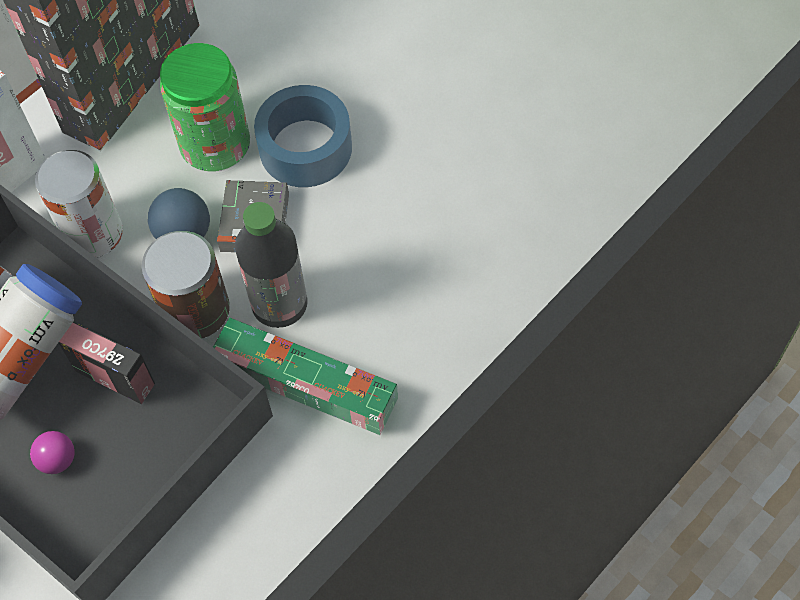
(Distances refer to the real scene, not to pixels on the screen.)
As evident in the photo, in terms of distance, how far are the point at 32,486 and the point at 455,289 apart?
0.482 m

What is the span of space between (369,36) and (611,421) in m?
0.579

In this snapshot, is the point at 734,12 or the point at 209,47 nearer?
the point at 209,47

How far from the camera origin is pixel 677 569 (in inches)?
84.56

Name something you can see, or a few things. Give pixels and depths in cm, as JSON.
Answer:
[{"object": "jar", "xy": [30, 327], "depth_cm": 126.0}, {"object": "can", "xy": [79, 201], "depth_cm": 133.4}]

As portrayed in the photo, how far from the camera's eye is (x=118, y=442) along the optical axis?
1.333 m

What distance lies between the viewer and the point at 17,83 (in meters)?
1.992

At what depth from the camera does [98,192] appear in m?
1.351

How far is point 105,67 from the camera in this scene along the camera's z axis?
1.430 m

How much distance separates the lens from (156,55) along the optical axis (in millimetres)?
1519

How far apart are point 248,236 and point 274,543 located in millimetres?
302

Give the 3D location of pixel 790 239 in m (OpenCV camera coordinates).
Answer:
(0.434, -0.067, 1.452)

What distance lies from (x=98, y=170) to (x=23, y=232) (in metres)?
0.160

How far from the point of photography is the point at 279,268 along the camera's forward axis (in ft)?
4.209

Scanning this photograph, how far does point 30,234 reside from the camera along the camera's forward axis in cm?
144.3

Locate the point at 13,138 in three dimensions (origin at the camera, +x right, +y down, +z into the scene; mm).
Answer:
(-421, -176, 1422)

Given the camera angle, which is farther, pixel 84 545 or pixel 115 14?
pixel 115 14

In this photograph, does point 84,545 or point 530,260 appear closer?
point 84,545
